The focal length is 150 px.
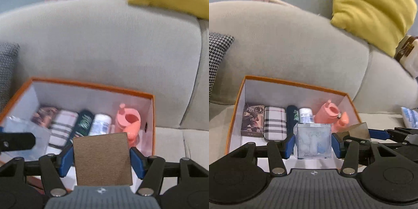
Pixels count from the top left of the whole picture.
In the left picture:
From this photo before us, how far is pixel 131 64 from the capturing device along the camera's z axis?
33.7 cm

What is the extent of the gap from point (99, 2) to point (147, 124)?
0.315 meters

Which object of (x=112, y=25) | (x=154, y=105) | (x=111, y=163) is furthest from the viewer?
(x=112, y=25)

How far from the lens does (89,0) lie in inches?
12.58

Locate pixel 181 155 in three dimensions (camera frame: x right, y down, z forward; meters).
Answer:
(0.188, 0.122, 0.316)

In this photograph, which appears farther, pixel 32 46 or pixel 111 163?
pixel 32 46

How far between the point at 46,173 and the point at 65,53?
1.090 ft

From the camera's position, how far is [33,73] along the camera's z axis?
0.387 metres

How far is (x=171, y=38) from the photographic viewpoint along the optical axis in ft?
0.972

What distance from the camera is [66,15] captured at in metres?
0.317

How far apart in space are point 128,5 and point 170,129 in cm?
34.6

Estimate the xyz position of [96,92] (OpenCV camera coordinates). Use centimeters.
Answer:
(-1.7, -2.5, 31.9)

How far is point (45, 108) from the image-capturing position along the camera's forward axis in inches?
15.10

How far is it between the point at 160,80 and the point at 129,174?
0.276 metres

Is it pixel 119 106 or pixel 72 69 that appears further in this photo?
pixel 72 69

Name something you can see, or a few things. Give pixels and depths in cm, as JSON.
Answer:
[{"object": "orange box", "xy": [85, 84], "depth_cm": 31.0}, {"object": "brown cardboard box", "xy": [102, 158], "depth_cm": 12.0}]

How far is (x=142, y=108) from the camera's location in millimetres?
313

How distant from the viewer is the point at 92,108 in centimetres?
36.0
